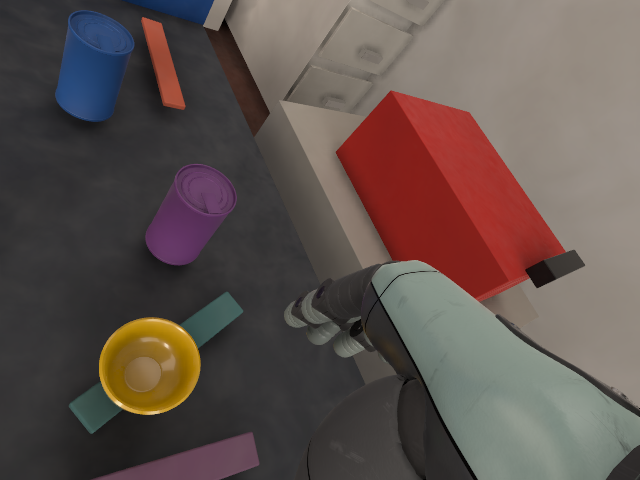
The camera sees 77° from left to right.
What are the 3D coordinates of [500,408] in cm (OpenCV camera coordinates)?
(3.3, 3.1, 7.4)

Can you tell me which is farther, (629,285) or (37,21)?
(629,285)

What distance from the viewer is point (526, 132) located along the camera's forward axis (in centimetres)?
173.1

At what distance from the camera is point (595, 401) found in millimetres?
72

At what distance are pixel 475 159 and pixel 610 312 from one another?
1.108 meters

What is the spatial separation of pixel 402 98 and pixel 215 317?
2.110 ft

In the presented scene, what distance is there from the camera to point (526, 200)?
3.197 feet

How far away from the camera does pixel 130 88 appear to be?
0.567m

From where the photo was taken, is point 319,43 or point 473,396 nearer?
point 473,396

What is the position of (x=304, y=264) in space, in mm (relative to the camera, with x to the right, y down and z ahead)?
(-22, 35, 582)

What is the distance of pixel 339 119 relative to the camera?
107.4cm

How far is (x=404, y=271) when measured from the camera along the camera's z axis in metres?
0.130

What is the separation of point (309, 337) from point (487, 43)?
6.557 feet

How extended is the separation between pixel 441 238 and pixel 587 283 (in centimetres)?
118.3

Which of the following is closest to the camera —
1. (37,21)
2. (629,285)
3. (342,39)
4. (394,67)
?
(37,21)

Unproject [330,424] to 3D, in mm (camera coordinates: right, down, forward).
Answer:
(3, 46, 100)

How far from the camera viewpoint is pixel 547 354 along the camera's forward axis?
0.088m

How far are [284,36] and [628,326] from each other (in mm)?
2036

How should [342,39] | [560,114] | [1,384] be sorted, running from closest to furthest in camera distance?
1. [1,384]
2. [560,114]
3. [342,39]

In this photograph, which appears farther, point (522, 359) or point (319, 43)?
point (319, 43)

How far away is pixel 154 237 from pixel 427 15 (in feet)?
6.695

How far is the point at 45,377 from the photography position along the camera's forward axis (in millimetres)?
341

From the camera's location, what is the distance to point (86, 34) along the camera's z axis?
410mm
